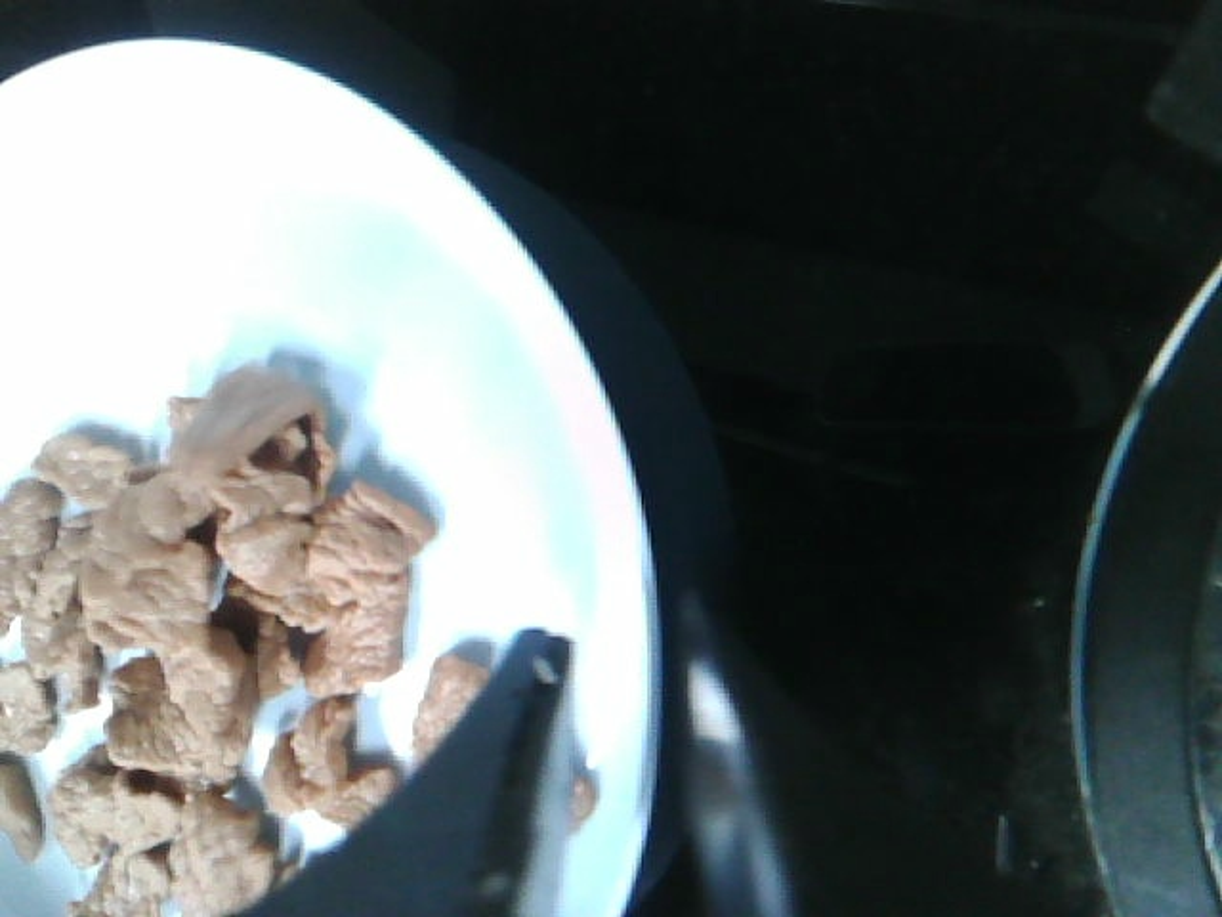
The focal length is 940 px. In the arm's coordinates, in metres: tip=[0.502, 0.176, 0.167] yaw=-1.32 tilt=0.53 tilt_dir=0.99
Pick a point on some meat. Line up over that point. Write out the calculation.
Meat: pixel (218, 845)
Going straight down, the gripper lands at: (629, 694)
Error right in the picture ≈ -0.087 m
Error up in the picture ≈ -0.038 m
Picture right, in the arm's axes = (cos(yaw), sin(yaw)) = (cos(-1.32), sin(-1.32)) = (0.248, -0.969)
Picture up, in the arm's axes = (-sin(yaw), cos(yaw)) = (0.969, 0.248)
Move = error right × picture right + error up × picture up = -0.087 × (0.248, -0.969) + (-0.038) × (0.969, 0.248) = (-0.058, 0.075) m
Goal = tip + move = (0.502, 0.176) + (-0.058, 0.075) = (0.444, 0.251) m
Distance to move = √((-0.058)² + 0.075²) = 0.095 m
Lined up before the move (within 0.02 m)? 0.095 ≥ 0.02, so no
